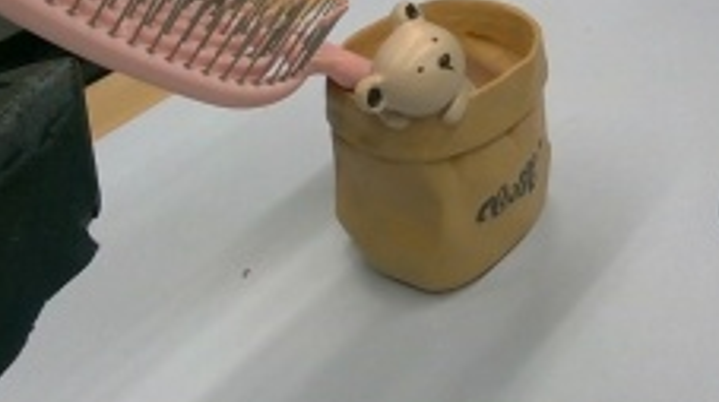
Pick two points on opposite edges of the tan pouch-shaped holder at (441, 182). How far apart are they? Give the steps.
Actual span ≈ 7.5 cm
Opposite edges: (335, 148), (547, 140)
Span in the image = √((547 − 335)² + (148 − 140)²) = 212 px
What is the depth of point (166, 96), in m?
0.419
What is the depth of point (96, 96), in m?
0.439
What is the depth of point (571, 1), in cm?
40.1
